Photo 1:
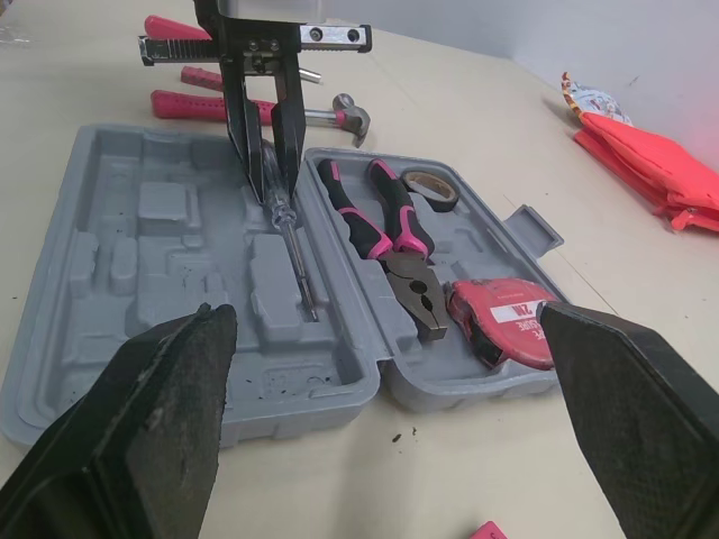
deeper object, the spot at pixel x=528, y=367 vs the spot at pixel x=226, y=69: The spot at pixel x=226, y=69
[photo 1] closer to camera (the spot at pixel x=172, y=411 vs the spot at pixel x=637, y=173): The spot at pixel x=172, y=411
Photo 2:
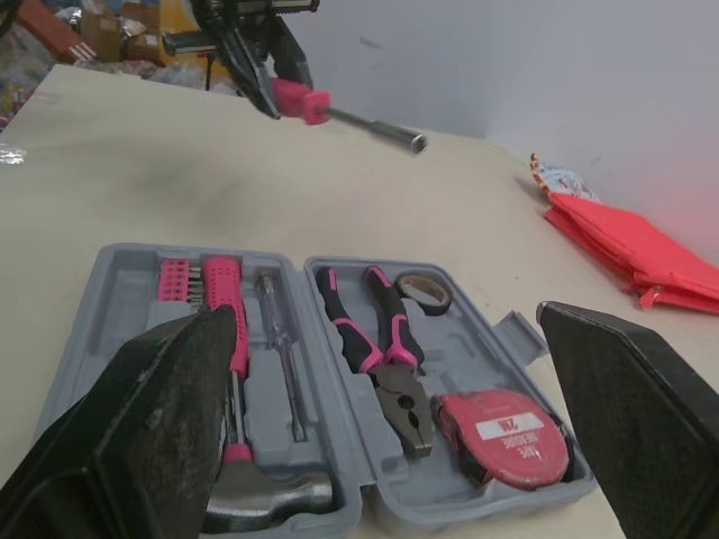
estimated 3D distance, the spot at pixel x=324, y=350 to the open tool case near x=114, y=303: 119 millimetres
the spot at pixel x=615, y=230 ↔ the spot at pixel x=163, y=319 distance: 548 millimetres
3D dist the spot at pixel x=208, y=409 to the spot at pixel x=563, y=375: 70 millimetres
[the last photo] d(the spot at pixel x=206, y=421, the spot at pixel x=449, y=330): 240 millimetres
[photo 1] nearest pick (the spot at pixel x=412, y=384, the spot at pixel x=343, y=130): The spot at pixel x=412, y=384
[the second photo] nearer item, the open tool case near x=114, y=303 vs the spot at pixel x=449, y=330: The open tool case near x=114, y=303
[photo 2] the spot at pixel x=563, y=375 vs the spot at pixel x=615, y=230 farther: The spot at pixel x=615, y=230
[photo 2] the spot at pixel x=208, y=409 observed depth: 80 millimetres
